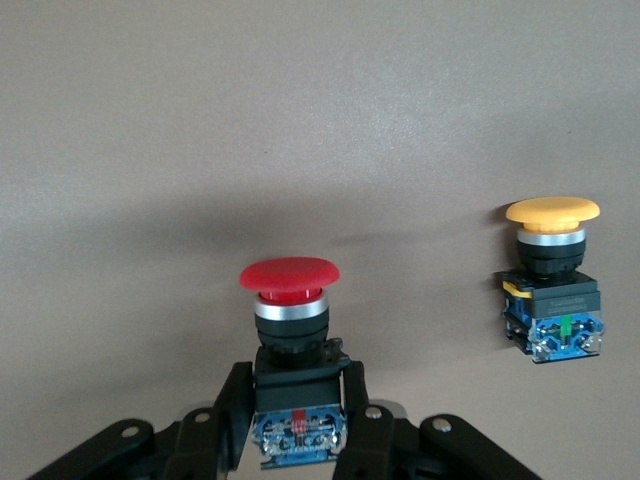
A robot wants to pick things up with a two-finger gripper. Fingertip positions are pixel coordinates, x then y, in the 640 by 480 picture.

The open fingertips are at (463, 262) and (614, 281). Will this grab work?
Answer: Yes

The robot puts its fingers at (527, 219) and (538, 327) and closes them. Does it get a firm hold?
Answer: No

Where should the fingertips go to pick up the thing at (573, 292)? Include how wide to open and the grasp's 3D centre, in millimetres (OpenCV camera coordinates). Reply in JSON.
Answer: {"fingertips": [[478, 285], [588, 263]], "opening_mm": 59, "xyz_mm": [110, 17, 200]}

